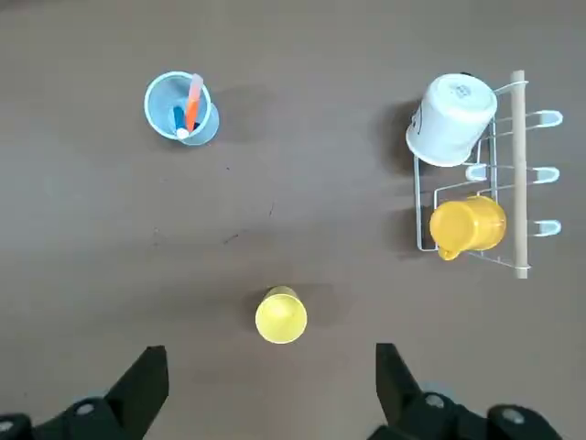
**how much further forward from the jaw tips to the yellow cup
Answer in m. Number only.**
0.389

